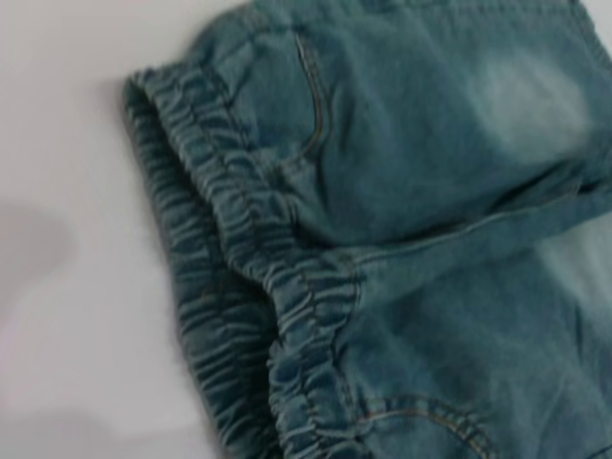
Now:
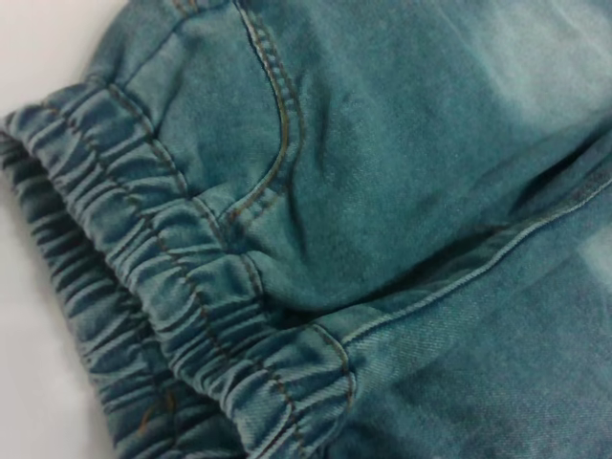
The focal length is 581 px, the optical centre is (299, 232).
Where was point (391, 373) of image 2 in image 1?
[386, 293]
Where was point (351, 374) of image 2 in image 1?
[356, 284]
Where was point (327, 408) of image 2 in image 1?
[337, 303]
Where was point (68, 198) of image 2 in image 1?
[171, 131]
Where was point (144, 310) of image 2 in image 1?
[214, 212]
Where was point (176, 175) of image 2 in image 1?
[241, 133]
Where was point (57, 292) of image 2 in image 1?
[154, 194]
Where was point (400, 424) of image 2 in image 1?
[386, 342]
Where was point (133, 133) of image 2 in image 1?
[216, 100]
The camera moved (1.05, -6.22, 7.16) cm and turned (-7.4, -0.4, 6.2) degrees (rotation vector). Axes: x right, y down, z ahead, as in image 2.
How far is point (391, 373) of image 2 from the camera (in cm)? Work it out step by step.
Match in image 1: (386, 293)
Lens distortion: small
Corrected for the turn = (386, 293) rotated by (7.4, 0.4, -6.2) degrees = (392, 208)
Shift in y = 208 − 373 = -165 px
Pixels from centre = 208 − 232 = -24 px
Depth = (focal length × move down − pixels from centre × move ahead) / shift = (581 × (-6.22) − (-24) × 7.16) / (-165) = (-3613.82 − (-171.84)) / (-165) = -3441.98 / (-165) = 20.9 cm
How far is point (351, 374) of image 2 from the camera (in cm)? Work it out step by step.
Match in image 1: (356, 284)
Lens distortion: small
Corrected for the turn = (356, 284) rotated by (7.4, 0.4, -6.2) degrees = (361, 202)
Shift in y = 202 − 374 = -172 px
Pixels from centre = 202 − 232 = -30 px
Depth = (focal length × move down − pixels from centre × move ahead) / shift = (581 × (-6.22) − (-30) × 7.16) / (-172) = (-3613.82 − (-214.8)) / (-172) = -3399.02 / (-172) = 19.8 cm
